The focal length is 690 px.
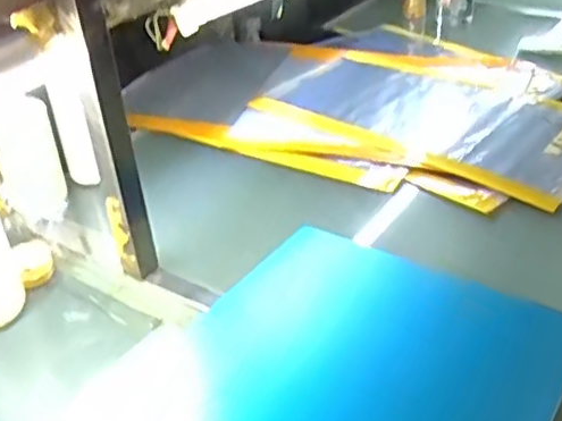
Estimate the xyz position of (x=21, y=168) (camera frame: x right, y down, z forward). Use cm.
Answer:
(-34.6, -5.6, 93.4)

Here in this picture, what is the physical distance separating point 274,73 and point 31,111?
1.687 ft

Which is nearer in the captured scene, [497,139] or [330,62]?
[497,139]

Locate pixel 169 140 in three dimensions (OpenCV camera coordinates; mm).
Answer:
(-182, -116, 1139)

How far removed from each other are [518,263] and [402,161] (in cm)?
28.8

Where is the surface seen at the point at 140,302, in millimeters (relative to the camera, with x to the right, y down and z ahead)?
(-155, 102, 768)

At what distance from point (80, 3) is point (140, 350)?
35.4cm

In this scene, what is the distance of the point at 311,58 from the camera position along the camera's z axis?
1.346 meters

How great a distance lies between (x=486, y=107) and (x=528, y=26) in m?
0.579

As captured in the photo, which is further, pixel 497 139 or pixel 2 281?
pixel 497 139

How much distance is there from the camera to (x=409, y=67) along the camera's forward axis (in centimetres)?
125.5

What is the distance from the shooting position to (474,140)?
1.017 meters

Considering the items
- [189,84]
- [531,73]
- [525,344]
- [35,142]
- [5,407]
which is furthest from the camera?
[189,84]

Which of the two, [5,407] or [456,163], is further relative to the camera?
[456,163]

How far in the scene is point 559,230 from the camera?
3.468ft

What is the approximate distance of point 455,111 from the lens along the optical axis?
1.189 m

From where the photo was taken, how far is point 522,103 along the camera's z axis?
45.41 inches

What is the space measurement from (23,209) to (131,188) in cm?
28.0

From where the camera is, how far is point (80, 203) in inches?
39.49

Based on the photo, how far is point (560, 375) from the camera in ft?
2.701

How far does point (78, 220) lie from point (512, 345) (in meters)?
0.622

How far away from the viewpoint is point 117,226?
76.8cm

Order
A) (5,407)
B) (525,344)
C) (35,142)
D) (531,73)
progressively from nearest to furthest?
(5,407) → (525,344) → (35,142) → (531,73)
